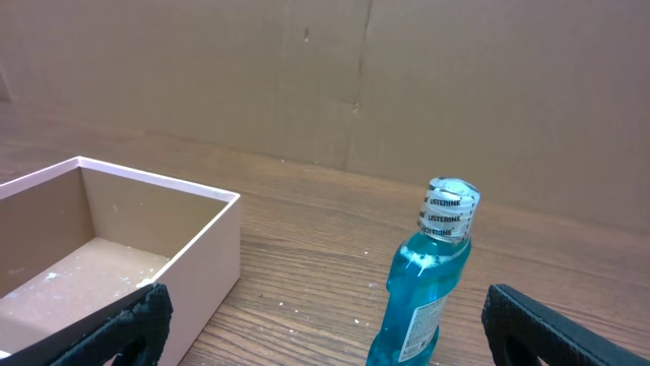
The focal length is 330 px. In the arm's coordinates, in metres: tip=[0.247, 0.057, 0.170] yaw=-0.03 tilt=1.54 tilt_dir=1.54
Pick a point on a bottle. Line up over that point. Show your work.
Bottle: at (430, 258)
Going straight down, the gripper lands: below the picture
Error right in the picture ≈ 0.072 m
Error up in the picture ≈ 0.093 m
Picture right, in the arm's axes = (cos(yaw), sin(yaw)) = (cos(-0.03), sin(-0.03)) = (1.000, -0.030)
Picture up, in the arm's axes = (-sin(yaw), cos(yaw)) = (0.030, 1.000)
Move = error right × picture right + error up × picture up = 0.072 × (1.000, -0.030) + 0.093 × (0.030, 1.000) = (0.075, 0.091) m
New position = tip + move = (0.247, 0.057) + (0.075, 0.091) = (0.322, 0.148) m
Length of the move = √(0.075² + 0.091²) = 0.118 m
Lined up to begin with (within 0.02 m)? 0.118 ≥ 0.02, so no
